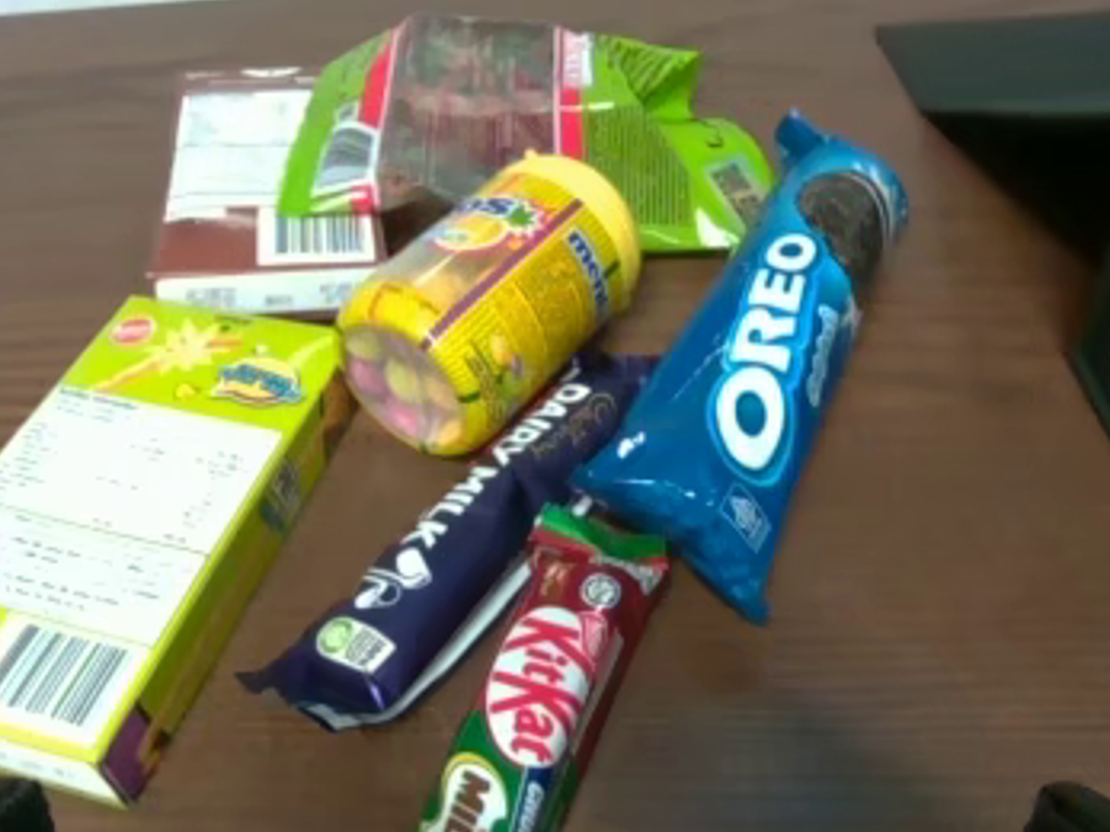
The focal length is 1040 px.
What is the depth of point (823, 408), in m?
0.285
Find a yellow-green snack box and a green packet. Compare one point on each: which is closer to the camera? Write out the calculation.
Yellow-green snack box: at (23, 657), depth ≈ 23.9 cm
Green packet: at (465, 94), depth ≈ 39.6 cm
Depths: 23.9 < 39.6
Closer to the camera: yellow-green snack box
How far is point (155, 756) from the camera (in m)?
0.245
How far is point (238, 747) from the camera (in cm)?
24.9
